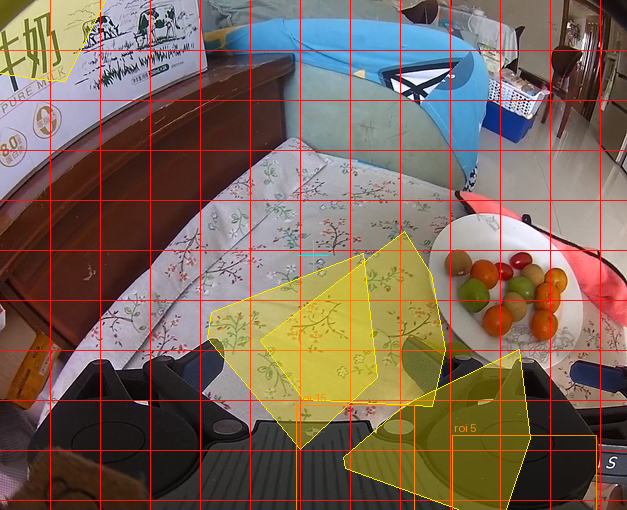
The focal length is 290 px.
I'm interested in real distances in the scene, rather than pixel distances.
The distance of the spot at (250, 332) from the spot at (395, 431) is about 0.22 metres.
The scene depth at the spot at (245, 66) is 0.31 metres.
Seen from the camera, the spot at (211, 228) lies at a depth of 0.32 metres.
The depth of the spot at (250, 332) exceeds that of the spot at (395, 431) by 0.20 metres.
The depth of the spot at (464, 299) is 0.26 metres.
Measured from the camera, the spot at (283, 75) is 0.36 metres away.
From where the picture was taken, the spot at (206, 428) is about 0.06 metres away.
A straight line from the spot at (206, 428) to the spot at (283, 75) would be 0.45 metres long.
